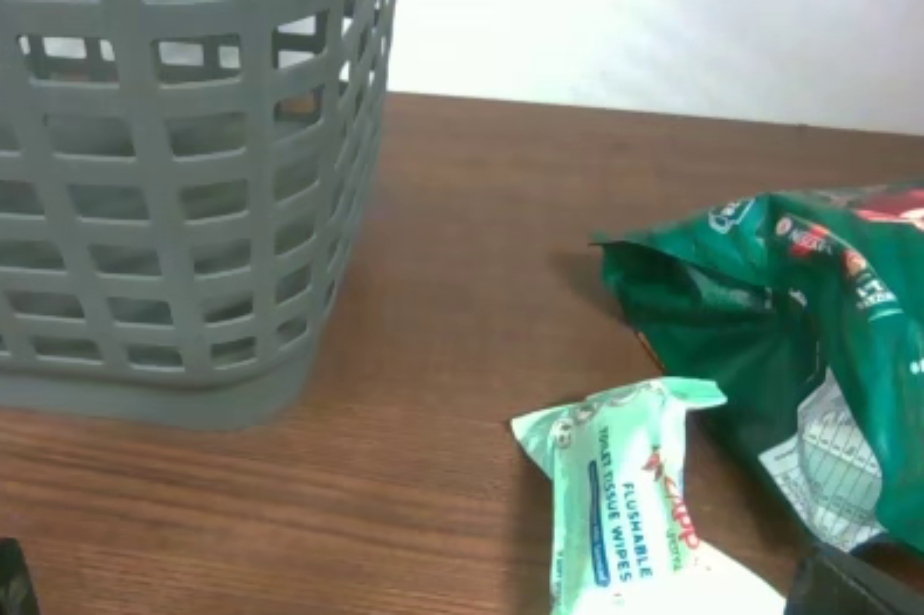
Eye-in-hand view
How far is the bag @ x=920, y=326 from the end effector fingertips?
24.2 centimetres.
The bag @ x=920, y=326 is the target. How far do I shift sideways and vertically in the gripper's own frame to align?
Right 17.4 centimetres, then down 4.4 centimetres.
